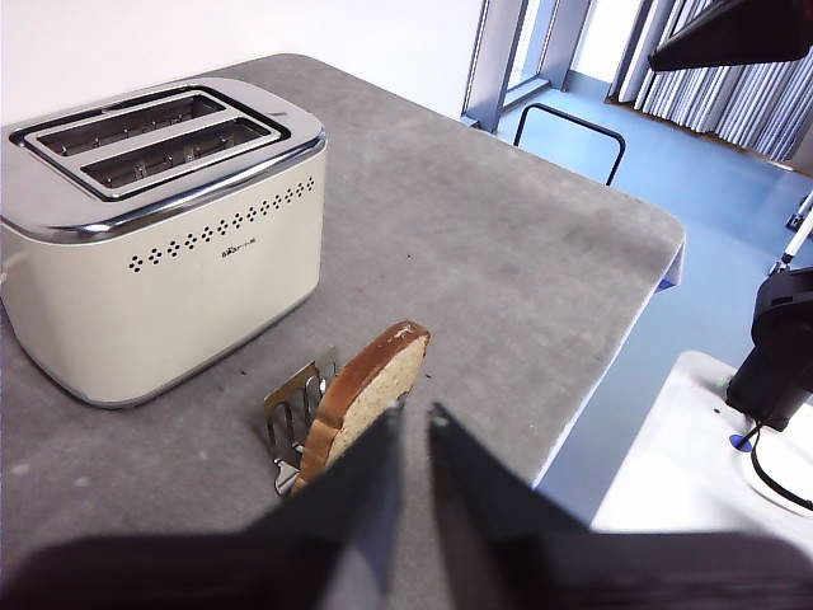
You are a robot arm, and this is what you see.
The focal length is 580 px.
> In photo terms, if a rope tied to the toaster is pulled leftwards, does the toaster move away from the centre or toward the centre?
Away from the centre
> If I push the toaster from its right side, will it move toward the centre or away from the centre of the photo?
Away from the centre
